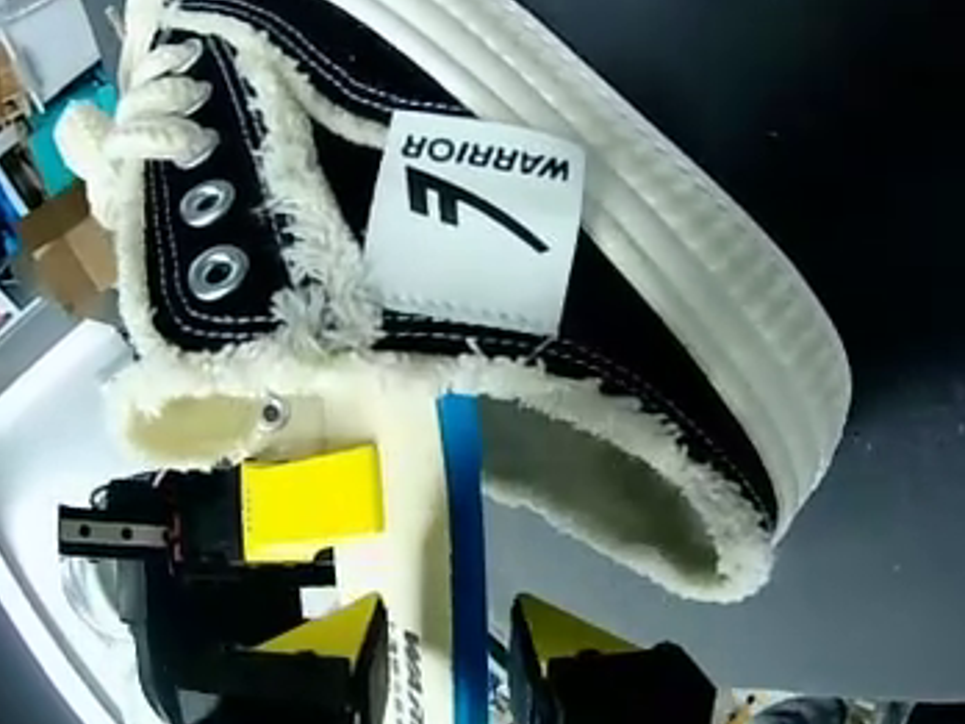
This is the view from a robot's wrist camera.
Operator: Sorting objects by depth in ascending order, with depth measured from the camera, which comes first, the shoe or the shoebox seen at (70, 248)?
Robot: the shoe
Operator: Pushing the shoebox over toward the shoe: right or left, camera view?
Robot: right
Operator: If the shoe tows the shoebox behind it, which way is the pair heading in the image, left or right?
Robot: right
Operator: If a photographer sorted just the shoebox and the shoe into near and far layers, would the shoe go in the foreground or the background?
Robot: the foreground
